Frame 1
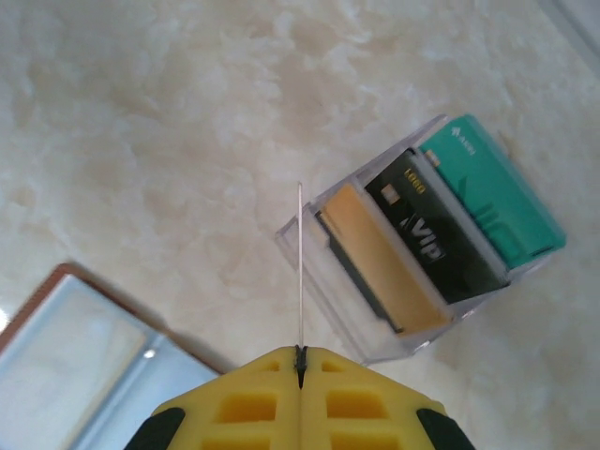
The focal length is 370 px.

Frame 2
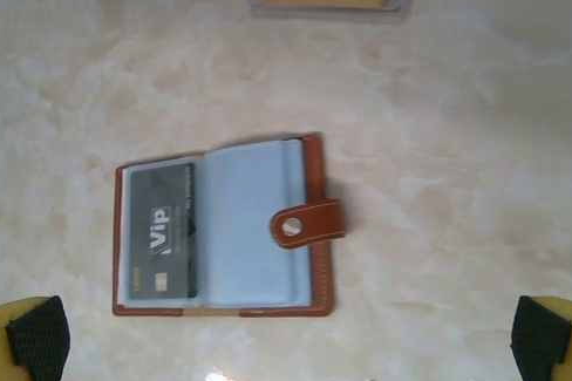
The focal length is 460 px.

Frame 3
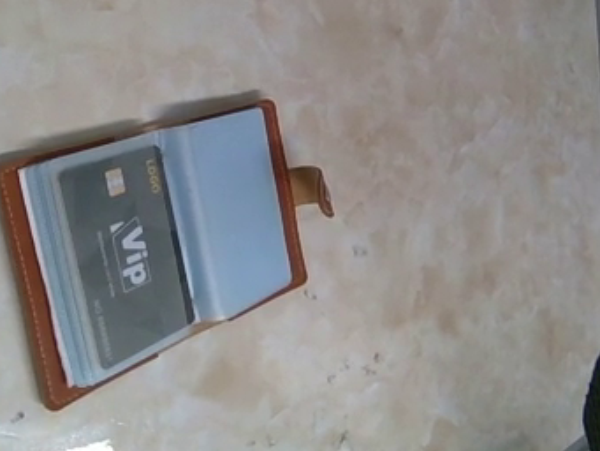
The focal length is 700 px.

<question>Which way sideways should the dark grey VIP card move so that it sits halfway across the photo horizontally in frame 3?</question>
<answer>Right</answer>
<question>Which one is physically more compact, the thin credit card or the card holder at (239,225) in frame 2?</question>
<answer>The thin credit card</answer>
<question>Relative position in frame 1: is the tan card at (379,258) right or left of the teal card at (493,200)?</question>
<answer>Left</answer>
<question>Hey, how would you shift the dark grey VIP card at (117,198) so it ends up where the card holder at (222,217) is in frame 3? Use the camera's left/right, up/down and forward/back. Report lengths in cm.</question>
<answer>Right: 4.5 centimetres, then down: 1.4 centimetres, then forward: 4.0 centimetres</answer>
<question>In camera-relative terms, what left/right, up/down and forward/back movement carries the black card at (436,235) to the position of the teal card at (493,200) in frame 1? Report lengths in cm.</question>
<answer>Right: 3.0 centimetres, then up: 2.0 centimetres, then back: 0.5 centimetres</answer>
